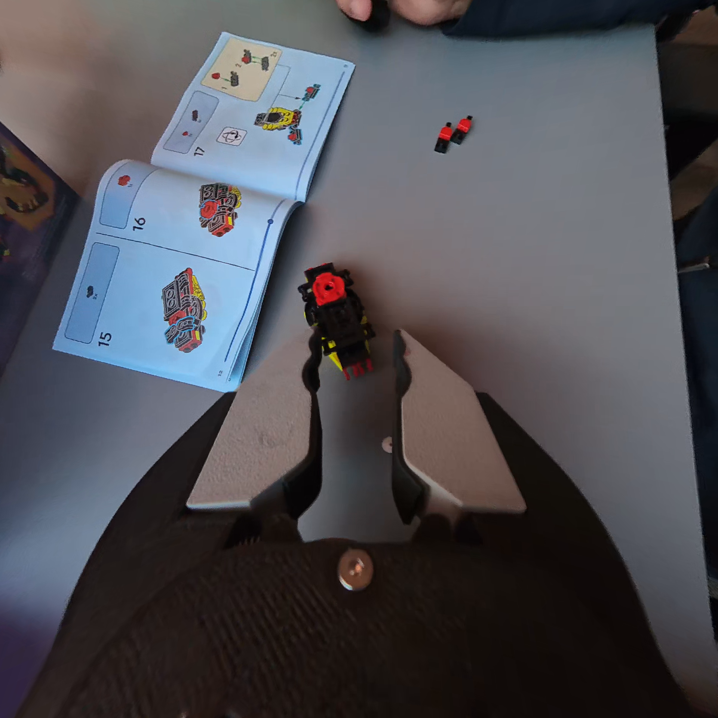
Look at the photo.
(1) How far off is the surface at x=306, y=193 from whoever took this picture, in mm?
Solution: About 197 mm.
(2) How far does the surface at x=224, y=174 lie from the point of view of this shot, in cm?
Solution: About 19.4 cm.
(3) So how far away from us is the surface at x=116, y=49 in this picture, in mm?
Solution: About 222 mm.
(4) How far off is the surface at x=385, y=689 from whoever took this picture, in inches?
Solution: About 1.5 in.
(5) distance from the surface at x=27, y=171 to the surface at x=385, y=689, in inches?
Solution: About 9.9 in.
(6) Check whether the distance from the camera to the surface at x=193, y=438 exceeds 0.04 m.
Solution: Yes.
